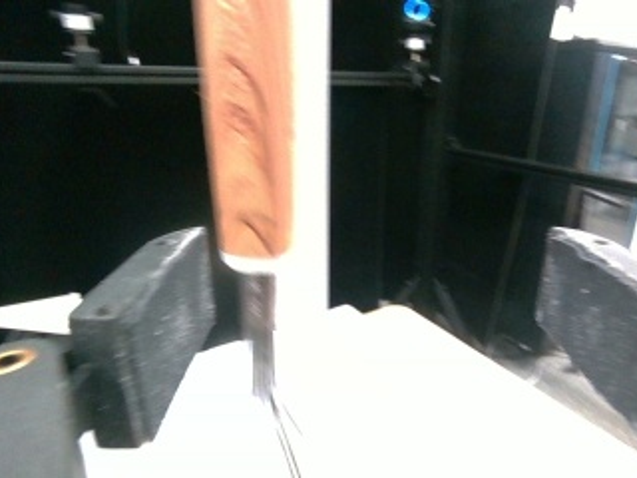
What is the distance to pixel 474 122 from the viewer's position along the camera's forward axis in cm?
134.9

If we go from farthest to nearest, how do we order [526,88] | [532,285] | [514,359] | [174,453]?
1. [514,359]
2. [532,285]
3. [526,88]
4. [174,453]

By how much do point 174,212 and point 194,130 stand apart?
0.730ft

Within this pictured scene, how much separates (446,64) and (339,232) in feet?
2.078

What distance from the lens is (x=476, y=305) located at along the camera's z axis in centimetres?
157.3

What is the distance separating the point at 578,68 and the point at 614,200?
593 millimetres

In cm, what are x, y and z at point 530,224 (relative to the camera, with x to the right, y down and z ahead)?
(69.8, -4.9, 137.2)

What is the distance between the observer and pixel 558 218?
135.5 centimetres

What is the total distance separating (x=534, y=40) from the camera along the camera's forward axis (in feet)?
3.758

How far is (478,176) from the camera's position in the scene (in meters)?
1.415

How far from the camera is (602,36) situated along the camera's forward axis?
1.155 metres

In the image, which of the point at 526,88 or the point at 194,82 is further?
the point at 526,88

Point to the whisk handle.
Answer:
(243, 128)

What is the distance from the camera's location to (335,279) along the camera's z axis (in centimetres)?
153.5

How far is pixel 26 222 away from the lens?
40.84 inches

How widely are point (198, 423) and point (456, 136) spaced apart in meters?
1.235

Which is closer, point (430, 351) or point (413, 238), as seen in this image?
point (430, 351)

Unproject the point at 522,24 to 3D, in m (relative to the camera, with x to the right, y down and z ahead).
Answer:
(0.570, -0.598, 1.160)
